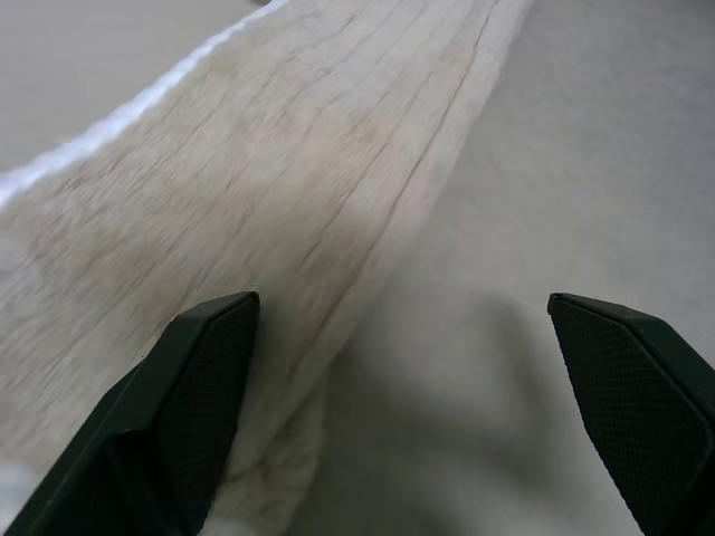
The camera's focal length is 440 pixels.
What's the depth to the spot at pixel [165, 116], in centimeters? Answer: The depth is 12.4 cm.
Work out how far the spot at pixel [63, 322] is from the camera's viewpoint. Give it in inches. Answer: 3.5 in from the camera.
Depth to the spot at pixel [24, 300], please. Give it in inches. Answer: Depth: 3.5 in.
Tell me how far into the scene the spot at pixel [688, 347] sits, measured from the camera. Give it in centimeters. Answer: Maybe 7.0 cm.
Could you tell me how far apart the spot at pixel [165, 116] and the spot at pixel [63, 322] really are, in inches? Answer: The distance is about 2.6 in.
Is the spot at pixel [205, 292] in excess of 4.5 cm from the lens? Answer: yes
